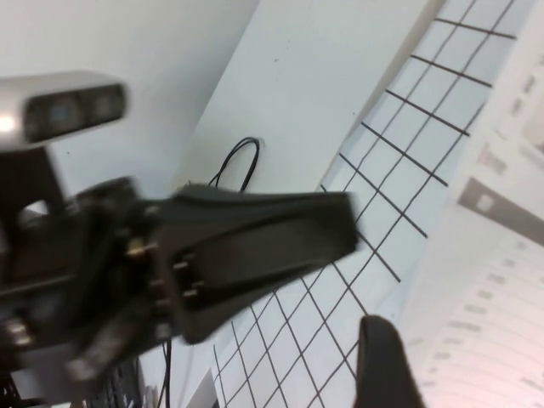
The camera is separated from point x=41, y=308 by 19.4 cm.
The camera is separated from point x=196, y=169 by 106.2 cm.
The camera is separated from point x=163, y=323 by 20.7 cm.
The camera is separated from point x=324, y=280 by 51.0 cm.
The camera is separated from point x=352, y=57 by 64.8 cm.
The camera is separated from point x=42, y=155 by 26.8 cm.
